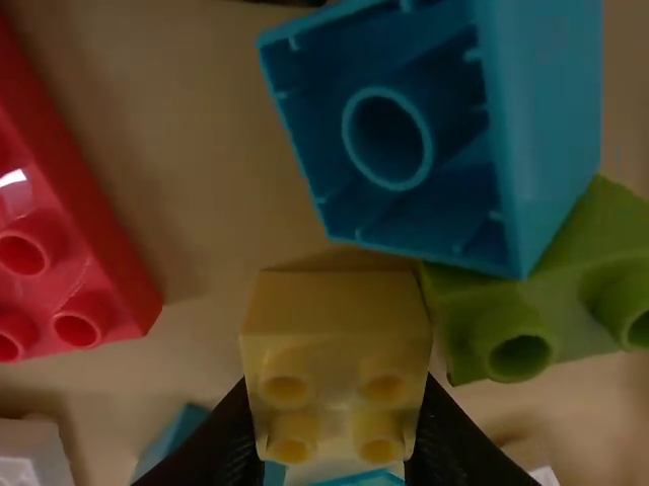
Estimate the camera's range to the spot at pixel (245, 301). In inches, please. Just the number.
3.3
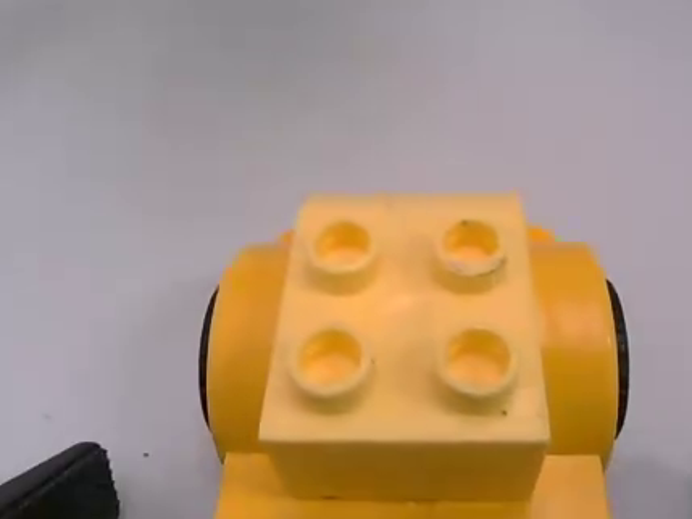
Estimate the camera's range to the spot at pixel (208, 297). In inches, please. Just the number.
5.2
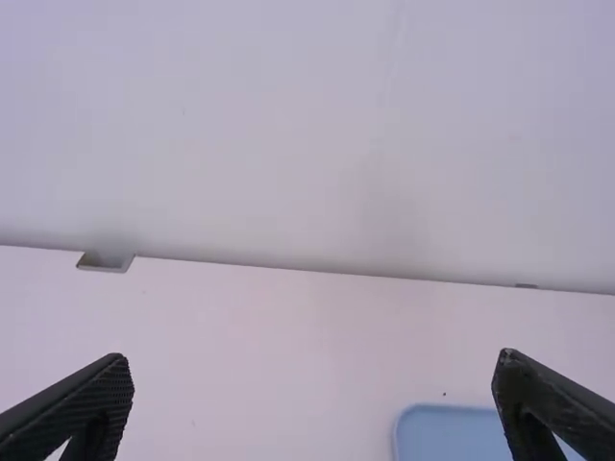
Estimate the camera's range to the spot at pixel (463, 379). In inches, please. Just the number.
15.8
